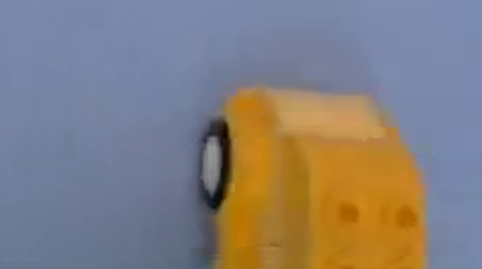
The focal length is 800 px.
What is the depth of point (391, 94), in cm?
28.0
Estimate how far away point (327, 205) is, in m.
0.203
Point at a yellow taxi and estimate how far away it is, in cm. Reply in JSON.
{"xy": [353, 255], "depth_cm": 20.0}
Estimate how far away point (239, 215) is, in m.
0.224
